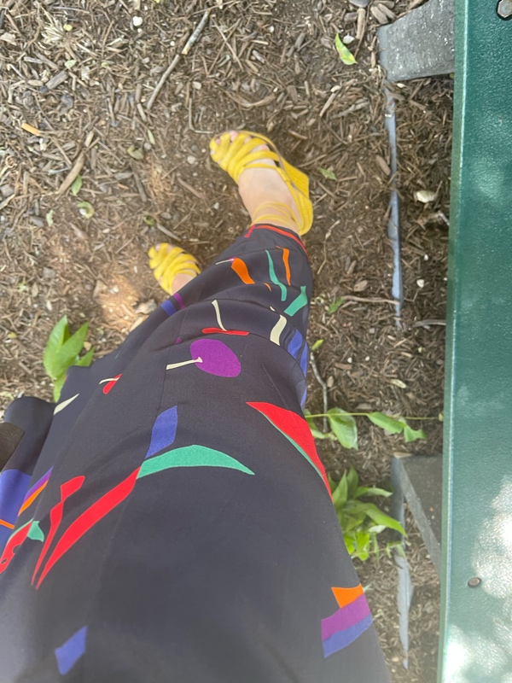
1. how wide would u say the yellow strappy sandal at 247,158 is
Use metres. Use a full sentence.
The yellow strappy sandal at 247,158 has a width of 0.094 metres.
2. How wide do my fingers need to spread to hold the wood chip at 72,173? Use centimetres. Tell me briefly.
Edge to edge, the wood chip at 72,173 spans 1.5 centimetres.
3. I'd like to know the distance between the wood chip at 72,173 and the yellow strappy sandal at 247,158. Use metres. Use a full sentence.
The vector from the wood chip at 72,173 to the yellow strappy sandal at 247,158 has a length of 0.328 metres.
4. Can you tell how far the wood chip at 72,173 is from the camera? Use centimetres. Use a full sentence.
In this image, the depth of the wood chip at 72,173 is roughly 109.4 centimetres.
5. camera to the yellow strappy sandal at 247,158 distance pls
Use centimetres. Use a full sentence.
In camera coordinates, the yellow strappy sandal at 247,158 has a depth of 104.2 centimetres.
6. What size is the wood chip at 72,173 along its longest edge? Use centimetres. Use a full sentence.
The overall length of the wood chip at 72,173 works out to 8.7 centimetres.
